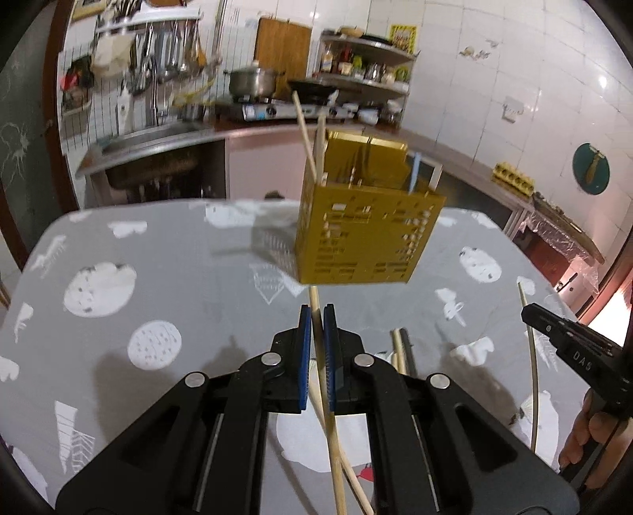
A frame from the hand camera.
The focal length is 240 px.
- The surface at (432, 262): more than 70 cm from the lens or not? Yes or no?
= no
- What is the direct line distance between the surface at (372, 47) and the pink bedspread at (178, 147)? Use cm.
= no pink bedspread in view
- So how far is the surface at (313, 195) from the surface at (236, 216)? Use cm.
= 18.7
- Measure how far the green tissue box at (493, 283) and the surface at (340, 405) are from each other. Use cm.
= not in the image
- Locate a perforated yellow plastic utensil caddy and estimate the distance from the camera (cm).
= (364, 237), 26.0 cm
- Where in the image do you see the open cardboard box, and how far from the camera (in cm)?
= no open cardboard box in this image
